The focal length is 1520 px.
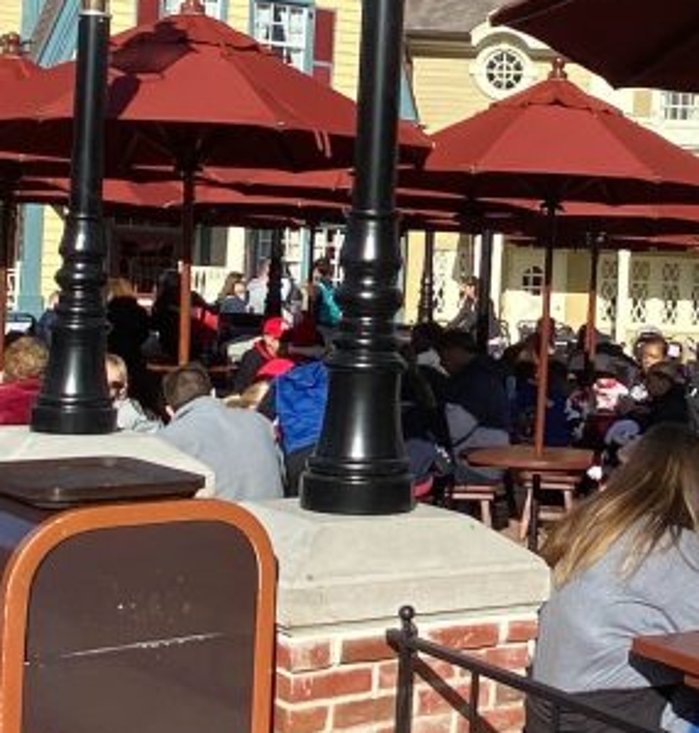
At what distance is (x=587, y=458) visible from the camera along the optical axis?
814 centimetres

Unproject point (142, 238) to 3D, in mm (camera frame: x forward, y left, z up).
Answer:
(28582, 3798, 2369)

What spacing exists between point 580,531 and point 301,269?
25.6 m

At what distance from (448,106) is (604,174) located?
26.0m

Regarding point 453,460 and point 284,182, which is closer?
point 453,460

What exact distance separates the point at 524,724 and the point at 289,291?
21.7 metres

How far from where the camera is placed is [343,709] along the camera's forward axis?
11.9ft

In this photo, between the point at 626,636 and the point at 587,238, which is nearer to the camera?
the point at 626,636

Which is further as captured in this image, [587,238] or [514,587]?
[587,238]

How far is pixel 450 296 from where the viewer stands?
3256 centimetres

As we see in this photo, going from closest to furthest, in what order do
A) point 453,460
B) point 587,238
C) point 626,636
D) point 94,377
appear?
point 626,636
point 94,377
point 453,460
point 587,238

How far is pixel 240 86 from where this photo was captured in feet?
24.5

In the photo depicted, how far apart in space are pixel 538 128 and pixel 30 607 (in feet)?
17.7

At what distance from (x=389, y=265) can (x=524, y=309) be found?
3036 centimetres

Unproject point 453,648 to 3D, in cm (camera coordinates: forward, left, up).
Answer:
(371, -25, -69)

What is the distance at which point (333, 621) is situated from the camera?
140 inches

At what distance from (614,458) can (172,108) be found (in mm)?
3838

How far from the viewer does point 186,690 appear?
3380mm

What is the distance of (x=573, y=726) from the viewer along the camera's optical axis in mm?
3773

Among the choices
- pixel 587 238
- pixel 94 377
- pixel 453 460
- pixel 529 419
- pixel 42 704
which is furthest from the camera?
pixel 587 238

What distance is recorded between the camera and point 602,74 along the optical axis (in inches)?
165

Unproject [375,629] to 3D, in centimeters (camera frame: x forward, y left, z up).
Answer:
(364, -6, -63)

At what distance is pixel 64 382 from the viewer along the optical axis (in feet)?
19.8
